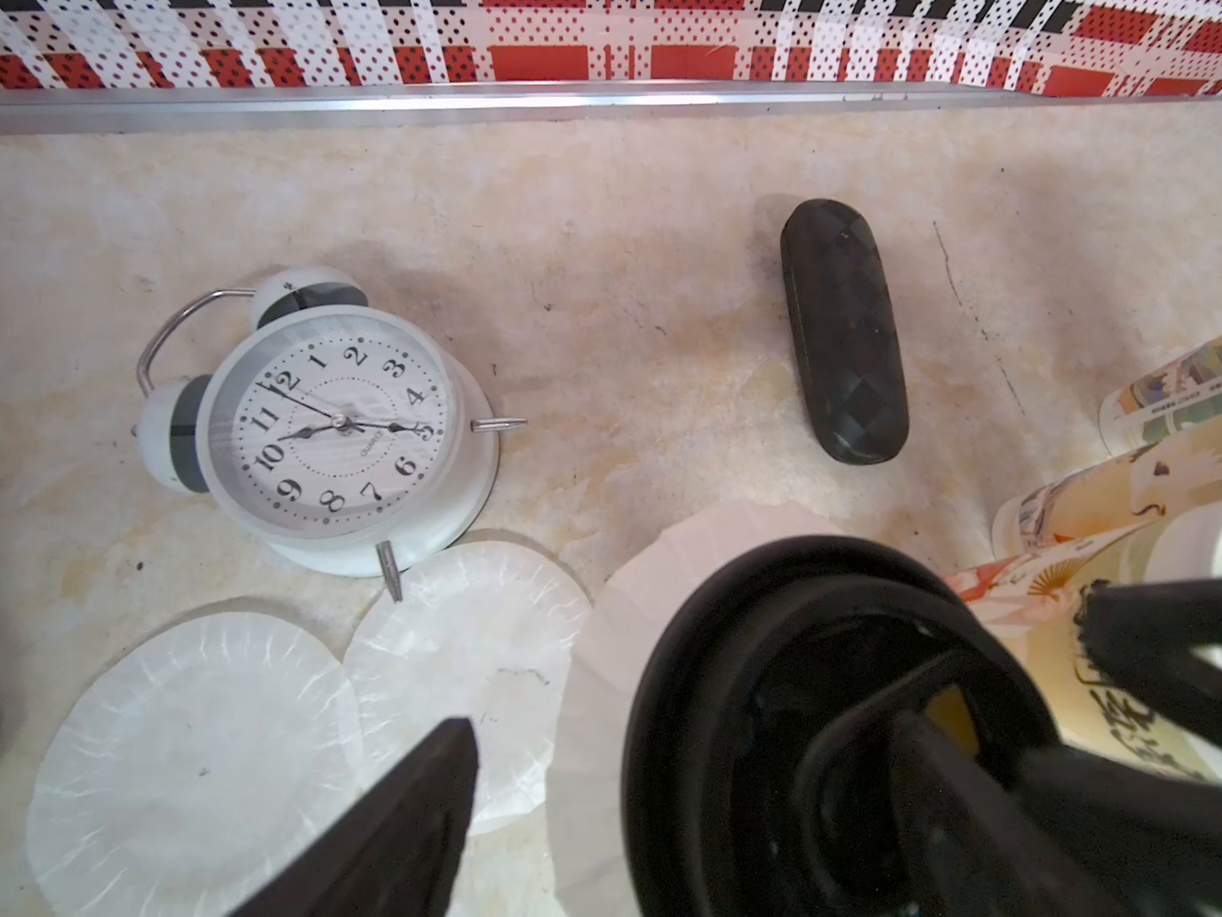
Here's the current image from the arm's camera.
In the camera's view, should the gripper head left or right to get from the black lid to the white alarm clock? left
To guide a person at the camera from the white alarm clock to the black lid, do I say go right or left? right
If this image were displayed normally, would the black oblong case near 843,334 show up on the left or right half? right
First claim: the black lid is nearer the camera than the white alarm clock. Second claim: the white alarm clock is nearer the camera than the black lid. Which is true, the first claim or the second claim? the first claim
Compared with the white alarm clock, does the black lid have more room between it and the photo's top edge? yes
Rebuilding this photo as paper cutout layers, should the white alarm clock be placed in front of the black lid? no
